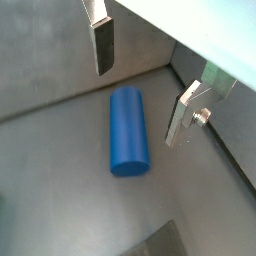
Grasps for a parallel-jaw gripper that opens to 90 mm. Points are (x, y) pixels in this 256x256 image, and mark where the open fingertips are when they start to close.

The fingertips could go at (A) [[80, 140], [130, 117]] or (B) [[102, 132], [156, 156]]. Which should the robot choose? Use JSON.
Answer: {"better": "B", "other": "finger_hits_object"}

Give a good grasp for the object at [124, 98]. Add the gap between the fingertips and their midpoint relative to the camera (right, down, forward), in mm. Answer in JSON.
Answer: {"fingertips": [[103, 135], [151, 131]], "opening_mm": 74, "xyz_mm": [4, 5, 240]}

